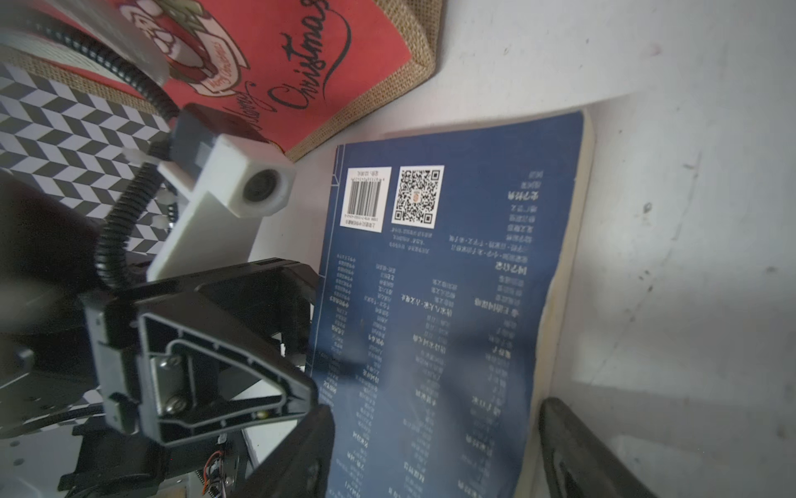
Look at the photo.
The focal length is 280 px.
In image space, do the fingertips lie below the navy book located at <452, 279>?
Yes.
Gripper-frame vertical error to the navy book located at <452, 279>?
It's 3.2 centimeters up.
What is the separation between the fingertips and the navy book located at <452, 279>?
That's about 4.7 centimeters.
